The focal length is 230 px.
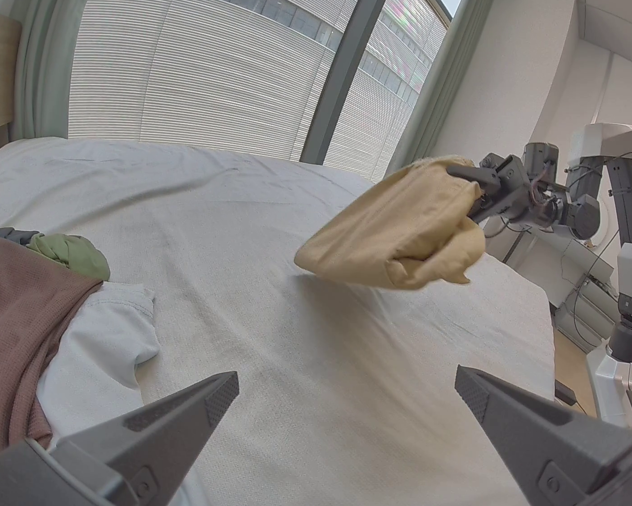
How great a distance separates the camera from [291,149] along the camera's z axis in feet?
4.668

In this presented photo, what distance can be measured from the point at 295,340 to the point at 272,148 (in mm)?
1317

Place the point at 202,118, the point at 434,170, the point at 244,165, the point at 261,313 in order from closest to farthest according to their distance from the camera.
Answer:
1. the point at 434,170
2. the point at 261,313
3. the point at 244,165
4. the point at 202,118

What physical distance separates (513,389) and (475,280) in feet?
2.225

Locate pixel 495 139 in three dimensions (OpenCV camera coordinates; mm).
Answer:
(1450, -959, 1470)

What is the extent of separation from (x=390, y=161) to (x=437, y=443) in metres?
1.936

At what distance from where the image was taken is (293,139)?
139.8cm

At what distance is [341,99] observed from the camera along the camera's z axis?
1286 millimetres

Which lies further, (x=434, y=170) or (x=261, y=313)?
(x=261, y=313)

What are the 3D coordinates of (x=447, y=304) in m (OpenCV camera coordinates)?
(0.277, 0.110, 0.441)

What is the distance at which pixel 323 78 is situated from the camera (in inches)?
50.20

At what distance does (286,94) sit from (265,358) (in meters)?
1.420

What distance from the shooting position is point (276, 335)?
272mm

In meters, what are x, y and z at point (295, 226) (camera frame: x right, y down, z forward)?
(-0.047, -0.060, 0.536)

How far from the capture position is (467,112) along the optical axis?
5.186 ft

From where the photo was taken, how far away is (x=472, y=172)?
23.0cm

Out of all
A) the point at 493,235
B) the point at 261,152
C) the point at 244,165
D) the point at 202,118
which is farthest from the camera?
the point at 493,235

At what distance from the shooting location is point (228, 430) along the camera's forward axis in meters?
0.166

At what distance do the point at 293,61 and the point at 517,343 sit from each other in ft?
5.230

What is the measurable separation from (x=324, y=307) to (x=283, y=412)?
0.166m

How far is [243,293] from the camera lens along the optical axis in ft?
1.031

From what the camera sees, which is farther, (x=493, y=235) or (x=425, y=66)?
(x=493, y=235)
